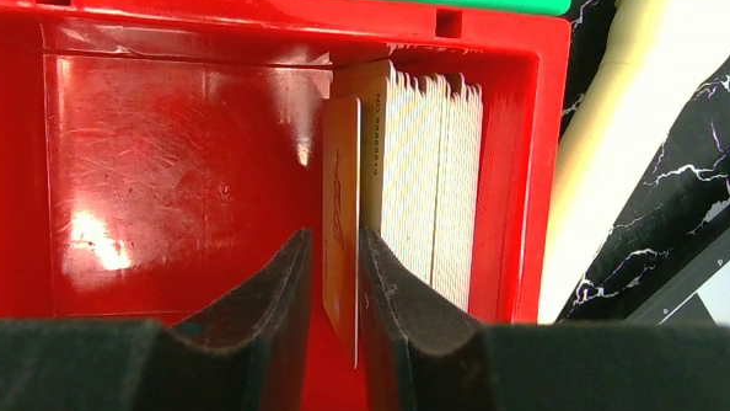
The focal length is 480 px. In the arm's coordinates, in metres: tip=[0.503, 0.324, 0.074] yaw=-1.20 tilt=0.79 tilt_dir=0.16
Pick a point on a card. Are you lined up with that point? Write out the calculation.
Card: at (343, 110)
Spot straight below the gripper: (310, 212)
Error right in the picture ≈ 0.006 m
Error up in the picture ≈ 0.041 m
Picture right, in the arm's axes = (cos(yaw), sin(yaw)) = (cos(-1.20), sin(-1.20)) = (0.362, -0.932)
Picture up, in the arm's axes = (-sin(yaw), cos(yaw)) = (0.932, 0.362)
Move = error right × picture right + error up × picture up = 0.006 × (0.362, -0.932) + 0.041 × (0.932, 0.362) = (0.040, 0.009) m
New position = tip + move = (0.503, 0.324) + (0.040, 0.009) = (0.543, 0.333) m
Distance to move = √(0.040² + 0.009²) = 0.041 m
Lined up (within 0.02 m)? 0.041 ≥ 0.02, so no
